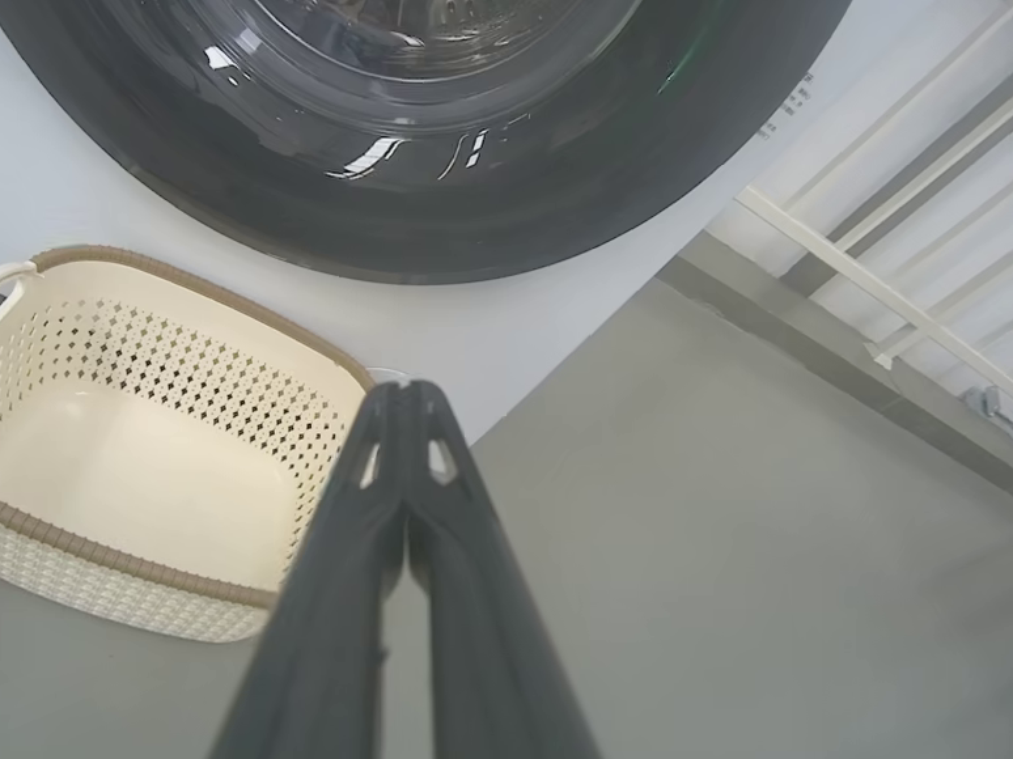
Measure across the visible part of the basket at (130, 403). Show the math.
Actual size ≈ 23.1 cm
Opposite edges: (46, 597), (187, 274)
Size in pixels = sqrt((187 - 46)^2 + (597 - 274)^2) = 352 px
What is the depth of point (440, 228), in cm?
41.2
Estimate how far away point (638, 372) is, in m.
1.02
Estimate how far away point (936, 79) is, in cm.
122.0
